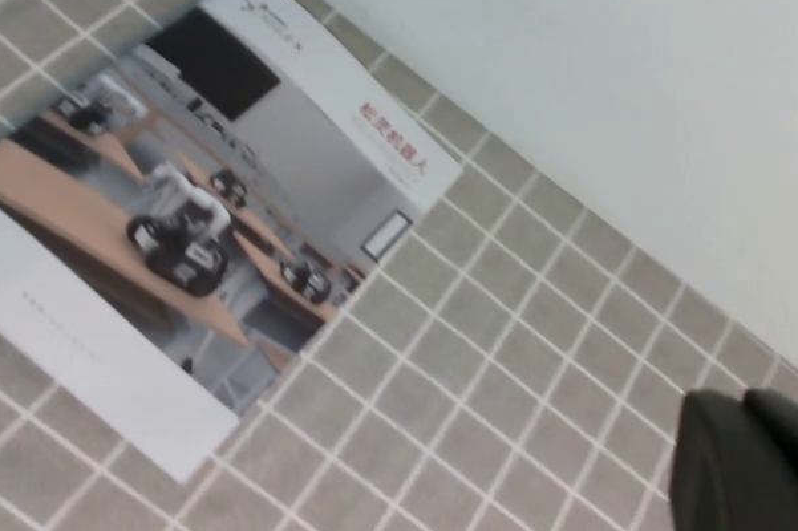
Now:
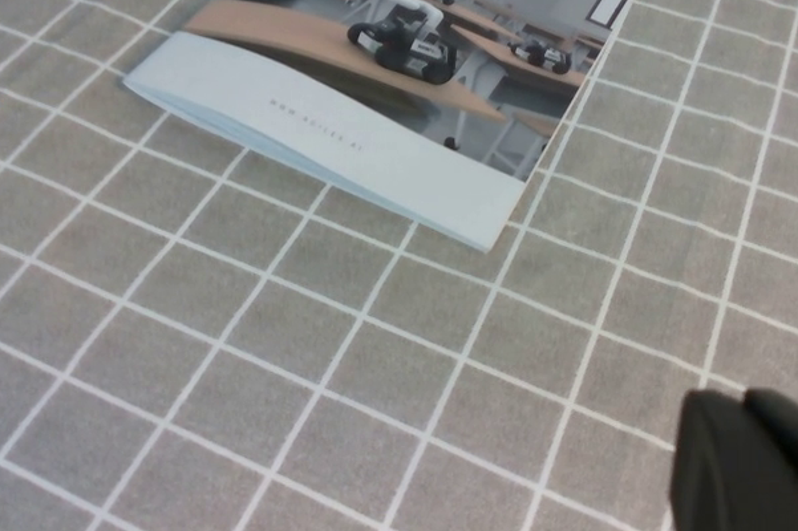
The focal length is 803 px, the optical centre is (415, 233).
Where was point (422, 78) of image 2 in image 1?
[185, 289]
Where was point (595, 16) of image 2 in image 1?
[369, 245]
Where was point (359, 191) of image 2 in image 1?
[86, 398]
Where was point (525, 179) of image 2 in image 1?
[241, 414]
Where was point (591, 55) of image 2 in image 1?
[350, 288]
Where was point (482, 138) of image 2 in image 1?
[219, 363]
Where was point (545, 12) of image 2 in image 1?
[325, 229]
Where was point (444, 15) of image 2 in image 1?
[230, 219]
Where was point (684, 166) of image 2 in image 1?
[382, 422]
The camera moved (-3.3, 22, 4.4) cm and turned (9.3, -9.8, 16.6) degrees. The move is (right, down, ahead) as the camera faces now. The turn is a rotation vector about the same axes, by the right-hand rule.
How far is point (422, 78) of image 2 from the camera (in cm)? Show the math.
Match in image 1: (185, 289)
Lens distortion: small
With the camera's turn undone = (185, 289) rotated by (-9.3, 9.8, -16.6) degrees = (366, 462)
Shift in y = 462 - 78 = 384 px
Pixels from centre = 462 - 233 = 229 px
Depth = (focal length × move down - pixels from centre × move ahead) / shift = (803 × 22 - 229 × 4.4) / 384 = (17666 - 1007.6) / 384 = 16658.4 / 384 = 43.4 cm
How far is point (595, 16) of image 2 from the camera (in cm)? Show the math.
Match in image 1: (369, 245)
Lens distortion: small
With the camera's turn undone = (369, 245) rotated by (-9.3, 9.8, -16.6) degrees = (530, 369)
Shift in y = 369 - 16 = 353 px
Pixels from centre = 369 - 233 = 136 px
Depth = (focal length × move down - pixels from centre × move ahead) / shift = (803 × 22 - 136 × 4.4) / 353 = (17666 - 598.4) / 353 = 17067.6 / 353 = 48.4 cm
